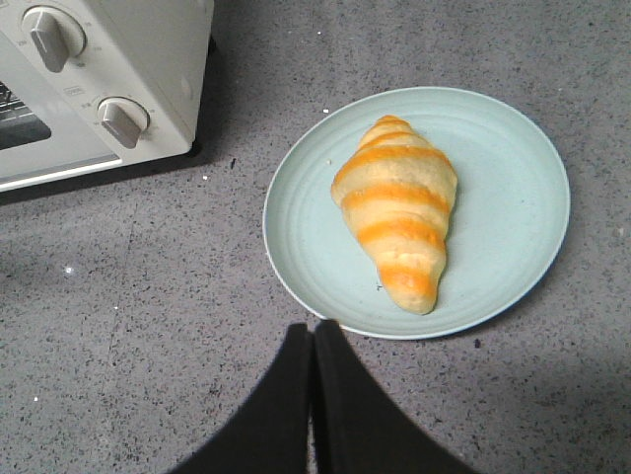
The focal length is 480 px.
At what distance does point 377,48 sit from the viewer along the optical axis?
17.85 inches

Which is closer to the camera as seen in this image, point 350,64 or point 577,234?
point 577,234

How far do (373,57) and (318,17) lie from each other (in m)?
0.096

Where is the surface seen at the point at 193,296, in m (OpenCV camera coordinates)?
(-0.088, 0.052, 0.359)

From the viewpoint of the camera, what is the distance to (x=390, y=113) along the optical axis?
15.08 inches

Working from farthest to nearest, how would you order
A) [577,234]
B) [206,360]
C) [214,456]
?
[206,360] > [577,234] > [214,456]

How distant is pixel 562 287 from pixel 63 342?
0.348 meters

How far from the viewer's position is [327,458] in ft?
0.239

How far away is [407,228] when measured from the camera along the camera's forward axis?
0.970 feet

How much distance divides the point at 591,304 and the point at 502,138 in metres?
0.127

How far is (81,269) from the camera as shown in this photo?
0.403 m

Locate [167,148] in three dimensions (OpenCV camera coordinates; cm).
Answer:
(-11.8, -6.2, 39.5)

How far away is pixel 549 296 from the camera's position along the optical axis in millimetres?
290

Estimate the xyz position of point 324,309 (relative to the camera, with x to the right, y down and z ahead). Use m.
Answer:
(0.008, 0.054, 0.311)

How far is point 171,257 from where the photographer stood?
1.264 ft

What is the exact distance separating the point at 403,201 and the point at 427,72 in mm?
171

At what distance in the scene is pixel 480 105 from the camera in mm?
352

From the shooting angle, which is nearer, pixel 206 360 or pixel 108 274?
pixel 206 360

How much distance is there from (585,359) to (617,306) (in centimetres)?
3.8

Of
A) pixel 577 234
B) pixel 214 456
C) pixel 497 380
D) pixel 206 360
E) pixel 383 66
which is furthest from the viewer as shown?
pixel 383 66

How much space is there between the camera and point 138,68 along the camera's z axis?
333 millimetres

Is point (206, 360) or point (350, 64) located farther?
point (350, 64)

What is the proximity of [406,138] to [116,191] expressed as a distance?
0.268 metres
